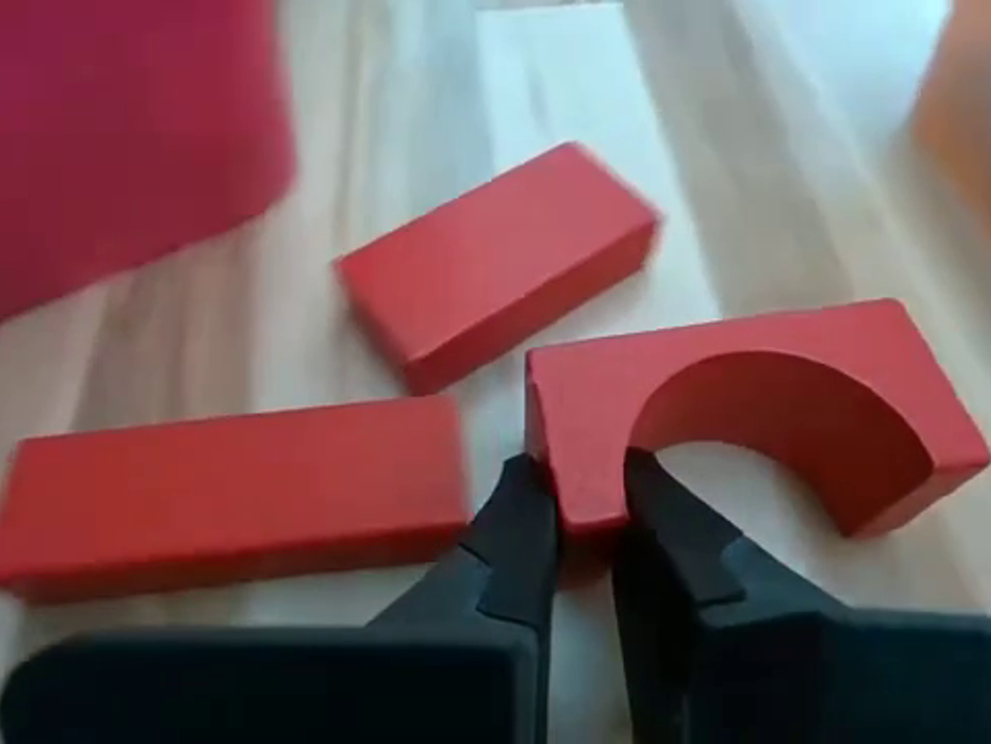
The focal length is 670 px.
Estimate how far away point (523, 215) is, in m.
0.117
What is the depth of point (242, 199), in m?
0.141
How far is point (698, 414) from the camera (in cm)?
10.7
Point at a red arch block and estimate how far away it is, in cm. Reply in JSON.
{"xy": [814, 385], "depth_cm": 9.9}
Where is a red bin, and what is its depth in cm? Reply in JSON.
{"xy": [62, 137], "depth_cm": 12.4}
